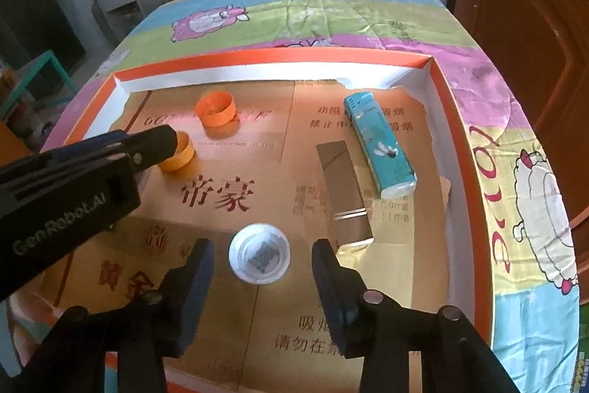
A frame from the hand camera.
Scrolling through this picture from its lower end, which of the white cap near x=259, y=258 or the teal lighter do you come across first?
Answer:
the white cap
Turn the picture a full 360 degrees. Is the teal lighter now to the left or right of the white cap near x=259, y=258?
Answer:
right
If a bug swapped left and right in a detector, which object would it wrongly call the right one, the teal lighter or the white cap near x=259, y=258?
Answer:
the white cap
To get the orange-rimmed cardboard tray near x=448, y=103 out of the picture by the shortest sideways route, do I slide it right or left?
Answer:
right
In top-left-origin pixel coordinates, is the y of the teal lighter minus the y of the white cap near x=259, y=258 positive or negative?
Answer:
negative
